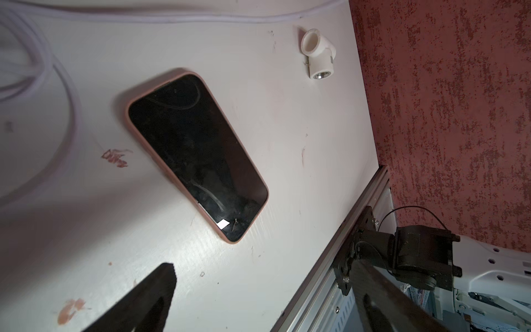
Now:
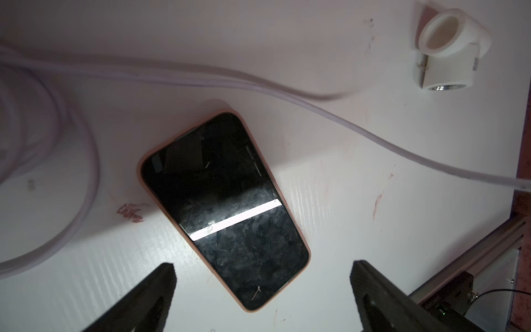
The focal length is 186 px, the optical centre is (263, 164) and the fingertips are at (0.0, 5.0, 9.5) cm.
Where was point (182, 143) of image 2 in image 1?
[159, 94]
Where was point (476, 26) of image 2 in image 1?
[326, 40]
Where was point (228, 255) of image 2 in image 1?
[207, 190]
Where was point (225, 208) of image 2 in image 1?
[200, 149]
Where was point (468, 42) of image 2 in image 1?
[324, 47]
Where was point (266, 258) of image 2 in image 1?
[237, 193]
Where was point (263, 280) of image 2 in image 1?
[238, 213]
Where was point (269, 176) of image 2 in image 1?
[229, 126]
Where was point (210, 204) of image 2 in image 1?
[187, 144]
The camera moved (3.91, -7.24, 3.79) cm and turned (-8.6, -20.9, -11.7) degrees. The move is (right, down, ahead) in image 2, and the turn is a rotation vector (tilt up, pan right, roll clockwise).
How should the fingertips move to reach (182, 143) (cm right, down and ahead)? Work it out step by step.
In image 1: (159, 94)
Lens distortion: small
Without the rotation = (159, 94) rotated by (8.6, 20.9, 11.7) degrees = (249, 57)
Disparity in y = 57 − 143 = -86 px
Pixels from centre = 57 − 164 = -107 px
Depth = (focal length × move down − pixels from centre × move ahead) / disparity = (186 × (-7.24) − (-107) × 3.79) / (-86) = (-1346.64 − (-405.53)) / (-86) = -941.11 / (-86) = 10.9 cm
Right of the camera = (x − centre x) × depth / focal length = (182 − 263) × 10.9 / 186 = -4.7 cm
Down from the camera = (y − centre y) × depth / focal length = (143 − 164) × 10.9 / 186 = -1.2 cm
From the fingertips = (right, down, depth) − fingertips = (-4.7, -1.2, 10.9) − (0.0, 5.0, 9.5) = (-4.7, -6.2, 1.4) cm
Between the fingers? no
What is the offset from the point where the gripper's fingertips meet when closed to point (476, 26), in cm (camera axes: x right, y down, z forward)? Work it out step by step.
In image 1: (326, 40)
Lens distortion: small, but non-square pixels can throw off triangulation
Depth ≈ 16.5 cm
Right of the camera ≈ 19.0 cm
Down from the camera ≈ -11.5 cm
From the fingertips = (right, down, depth) − fingertips = (19.0, -11.5, 16.5) − (0.0, 5.0, 9.5) = (19.0, -16.5, 7.0) cm
Between the fingers? no
